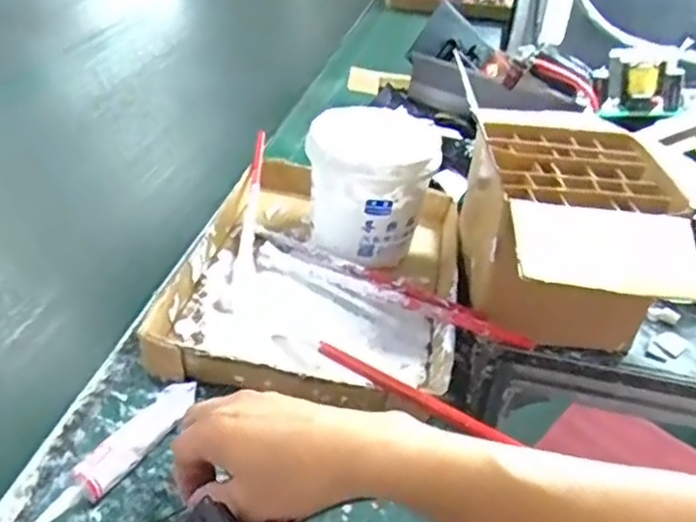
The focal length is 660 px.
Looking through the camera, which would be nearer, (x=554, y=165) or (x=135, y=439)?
(x=135, y=439)

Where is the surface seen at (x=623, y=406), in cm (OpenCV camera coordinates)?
(24.5, 13.0, 59.0)

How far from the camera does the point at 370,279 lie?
1.969 feet

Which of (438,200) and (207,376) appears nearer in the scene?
(207,376)

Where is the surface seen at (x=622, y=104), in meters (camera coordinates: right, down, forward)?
(0.323, -0.184, 0.779)

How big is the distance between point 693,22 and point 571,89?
1.547 ft

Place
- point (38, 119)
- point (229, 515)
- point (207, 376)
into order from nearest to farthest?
point (229, 515) < point (207, 376) < point (38, 119)

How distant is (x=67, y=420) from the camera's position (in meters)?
0.475

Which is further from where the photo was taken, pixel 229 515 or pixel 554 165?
pixel 554 165

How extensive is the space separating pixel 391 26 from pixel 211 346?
1158 mm

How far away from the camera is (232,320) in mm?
568

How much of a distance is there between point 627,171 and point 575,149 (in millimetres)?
50

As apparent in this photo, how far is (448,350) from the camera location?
523 millimetres

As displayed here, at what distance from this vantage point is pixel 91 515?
416 mm

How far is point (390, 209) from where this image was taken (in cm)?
61.9

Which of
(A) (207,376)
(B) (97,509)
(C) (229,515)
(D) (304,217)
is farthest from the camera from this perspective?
(D) (304,217)

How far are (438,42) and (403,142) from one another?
1.181 ft

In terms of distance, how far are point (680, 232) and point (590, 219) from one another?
71 millimetres

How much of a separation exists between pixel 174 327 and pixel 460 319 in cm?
24.0

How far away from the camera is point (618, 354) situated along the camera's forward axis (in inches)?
22.78

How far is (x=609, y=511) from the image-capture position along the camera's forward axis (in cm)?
31.8

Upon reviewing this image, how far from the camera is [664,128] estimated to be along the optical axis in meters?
0.768

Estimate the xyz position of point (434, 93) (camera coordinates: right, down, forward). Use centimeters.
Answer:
(11.6, -22.5, 89.0)
